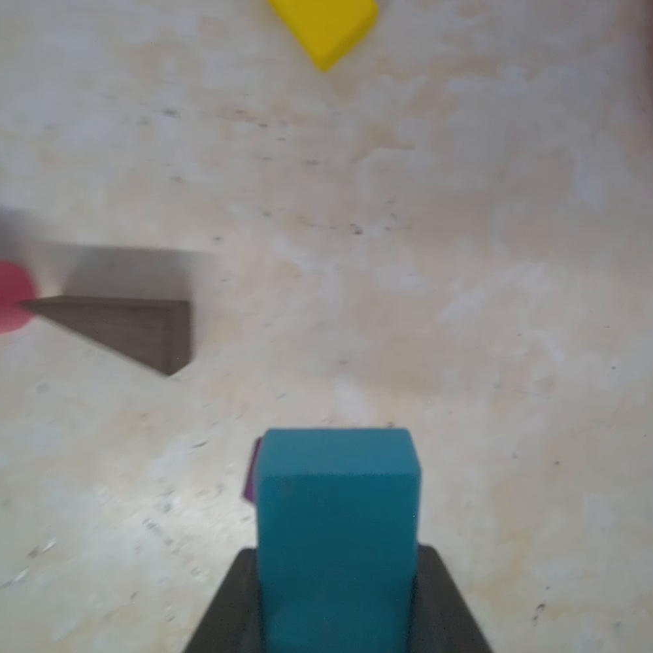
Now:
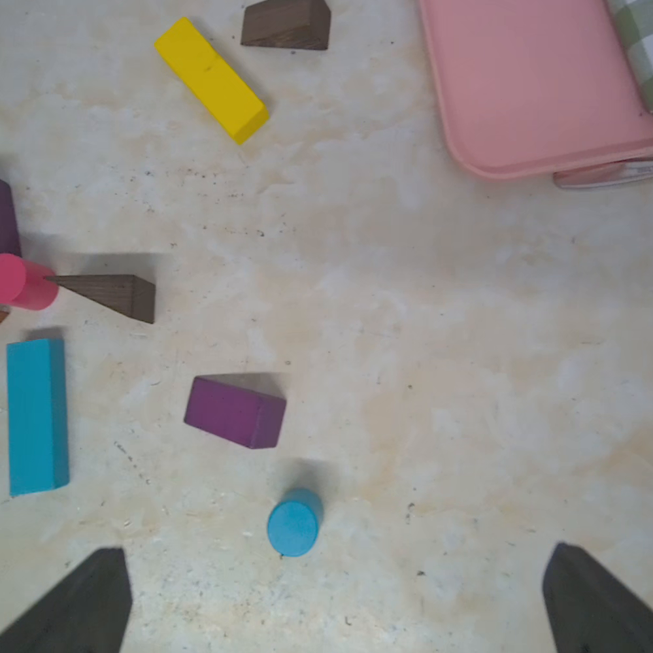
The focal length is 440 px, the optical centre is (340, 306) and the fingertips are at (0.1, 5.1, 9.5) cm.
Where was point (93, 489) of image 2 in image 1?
[119, 578]
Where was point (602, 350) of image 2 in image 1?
out of view
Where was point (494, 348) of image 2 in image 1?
out of view
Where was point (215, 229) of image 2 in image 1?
[283, 217]
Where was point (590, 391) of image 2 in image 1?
out of view
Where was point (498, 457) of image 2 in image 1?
out of view
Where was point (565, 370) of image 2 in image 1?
out of view
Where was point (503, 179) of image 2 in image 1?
out of view
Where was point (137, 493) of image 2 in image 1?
[181, 583]
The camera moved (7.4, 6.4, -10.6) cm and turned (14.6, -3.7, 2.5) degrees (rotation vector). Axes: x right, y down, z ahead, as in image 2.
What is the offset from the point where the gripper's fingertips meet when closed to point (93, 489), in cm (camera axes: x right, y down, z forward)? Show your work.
Same point in image 1: (119, 578)
Lens distortion: small
Corrected for the turn = (119, 578) rotated by (-14.6, 3.7, -2.5) degrees = (125, 765)
Shift in y = 765 - 489 = 276 px
Pixels from centre = 765 - 306 = 459 px
Depth = (focal length * move down - pixels from centre * move ahead) / shift = (440 * 6.4 - 459 * (-10.6)) / 276 = (2816 - (-4865.4)) / 276 = 7681.4 / 276 = 27.8 cm
Right of the camera: about -15.6 cm
Down from the camera: about 10.8 cm
From the fingertips = (right, down, depth) - fingertips = (-15.6, 10.8, 27.8) - (0.1, 5.1, 9.5) = (-15.7, 5.7, 18.3) cm
Between the fingers? no
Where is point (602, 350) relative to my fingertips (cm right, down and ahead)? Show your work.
Same point in image 1: out of view, so can't triangulate
Depth: about 27.7 cm
Right of the camera: about 16.5 cm
Down from the camera: about 2.5 cm
From the fingertips = (right, down, depth) - fingertips = (16.5, 2.5, 27.7) - (0.1, 5.1, 9.5) = (16.4, -2.6, 18.2) cm
Between the fingers? no
